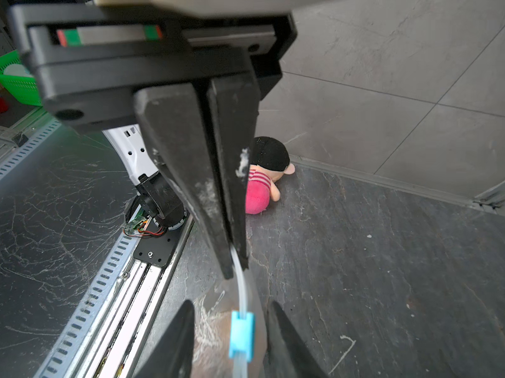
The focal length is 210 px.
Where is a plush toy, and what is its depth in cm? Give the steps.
Pixel: (270, 162)
Opposite edges: (267, 205), (275, 139)
Size in the image = sqrt((275 - 267)^2 + (205 - 139)^2) = 66 px
Physical size: about 14.2 cm
Distance from the camera = focal length * physical size / size in the image = 210 * 14.2 / 66 = 45.2 cm
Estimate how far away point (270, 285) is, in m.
0.395
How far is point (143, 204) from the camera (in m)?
0.360
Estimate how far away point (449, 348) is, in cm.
35.1
